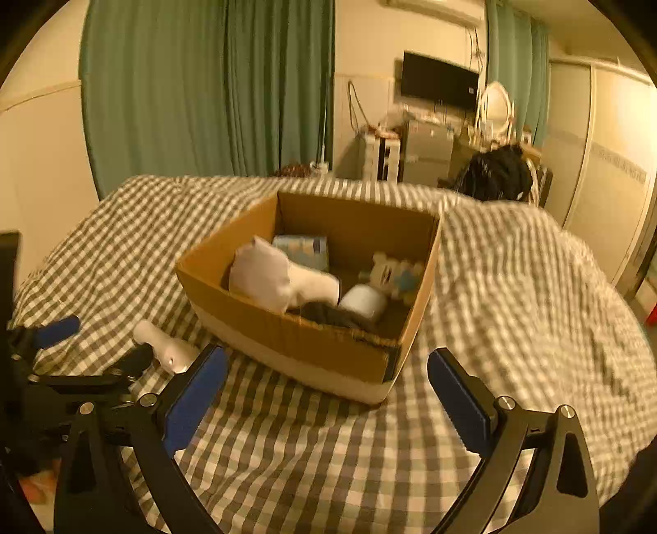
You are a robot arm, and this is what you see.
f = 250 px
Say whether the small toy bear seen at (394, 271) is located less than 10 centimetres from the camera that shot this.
no

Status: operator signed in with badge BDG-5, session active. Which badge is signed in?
Badge BDG-5

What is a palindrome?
A palindrome is a word or phrase that reads the same forwards and backwards.

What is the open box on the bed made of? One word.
Cardboard

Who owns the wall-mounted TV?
I can't tell who owns the TV from a photo.

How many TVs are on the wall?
There is one TV on the wall.

